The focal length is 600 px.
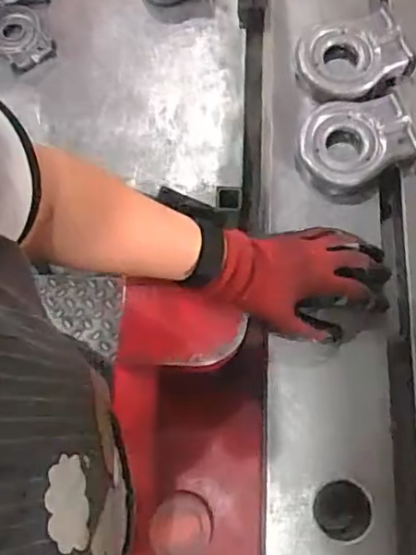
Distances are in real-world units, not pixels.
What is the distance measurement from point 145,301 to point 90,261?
11.8 centimetres

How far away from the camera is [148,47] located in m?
1.12

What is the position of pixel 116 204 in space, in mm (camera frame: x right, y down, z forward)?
(-70, -57, 461)

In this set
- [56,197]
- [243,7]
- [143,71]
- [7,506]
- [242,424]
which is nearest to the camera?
[7,506]

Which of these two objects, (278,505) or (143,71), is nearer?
(278,505)

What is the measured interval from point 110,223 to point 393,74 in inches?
15.55

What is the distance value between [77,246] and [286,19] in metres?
0.48

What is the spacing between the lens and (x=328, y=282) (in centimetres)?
54.5

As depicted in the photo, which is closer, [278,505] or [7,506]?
[7,506]

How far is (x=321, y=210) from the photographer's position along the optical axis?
0.63 metres

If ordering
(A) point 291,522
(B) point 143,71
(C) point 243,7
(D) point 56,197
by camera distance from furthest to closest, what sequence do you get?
(B) point 143,71 > (C) point 243,7 > (A) point 291,522 > (D) point 56,197

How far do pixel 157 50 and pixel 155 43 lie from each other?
0.52 inches

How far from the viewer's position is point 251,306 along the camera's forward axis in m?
0.56

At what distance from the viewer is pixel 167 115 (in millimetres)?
1055

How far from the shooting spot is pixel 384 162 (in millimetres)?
615

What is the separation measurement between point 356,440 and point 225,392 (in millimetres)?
138

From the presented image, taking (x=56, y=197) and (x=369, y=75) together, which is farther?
(x=369, y=75)

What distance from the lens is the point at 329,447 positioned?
0.57 m

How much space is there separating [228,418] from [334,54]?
418 mm

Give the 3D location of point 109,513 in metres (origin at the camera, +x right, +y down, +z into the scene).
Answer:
(-0.054, 0.128, 0.333)

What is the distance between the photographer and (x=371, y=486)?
55.4 cm

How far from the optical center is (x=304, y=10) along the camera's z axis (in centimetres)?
73.6

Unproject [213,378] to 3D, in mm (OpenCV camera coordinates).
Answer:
(6, 103, 623)
